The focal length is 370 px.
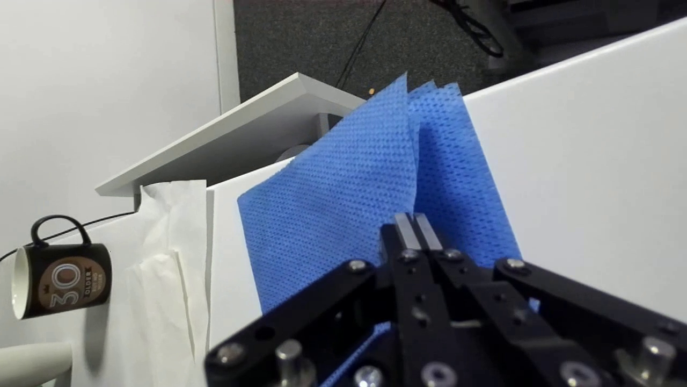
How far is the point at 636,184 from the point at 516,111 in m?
0.059

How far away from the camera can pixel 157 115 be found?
153.1 centimetres

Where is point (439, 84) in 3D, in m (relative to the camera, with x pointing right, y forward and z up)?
(0.327, 1.179, 0.347)

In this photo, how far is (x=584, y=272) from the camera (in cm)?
16.2

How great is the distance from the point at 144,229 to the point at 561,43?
994 millimetres

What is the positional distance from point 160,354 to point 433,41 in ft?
3.816

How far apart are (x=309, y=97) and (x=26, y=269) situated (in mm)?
401

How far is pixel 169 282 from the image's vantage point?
38.2 centimetres

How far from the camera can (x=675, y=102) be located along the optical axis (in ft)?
0.476

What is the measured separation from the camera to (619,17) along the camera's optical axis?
76.3 centimetres

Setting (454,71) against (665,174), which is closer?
(665,174)

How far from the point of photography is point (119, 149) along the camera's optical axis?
139.4 cm

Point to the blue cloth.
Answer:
[332, 214]

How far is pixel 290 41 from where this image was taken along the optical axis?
164.8 centimetres

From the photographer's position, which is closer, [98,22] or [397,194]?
[397,194]

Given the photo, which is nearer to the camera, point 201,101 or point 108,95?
point 108,95

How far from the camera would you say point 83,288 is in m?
0.473

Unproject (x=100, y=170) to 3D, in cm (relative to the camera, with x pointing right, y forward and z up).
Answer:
(-85.9, 132.8, 8.0)
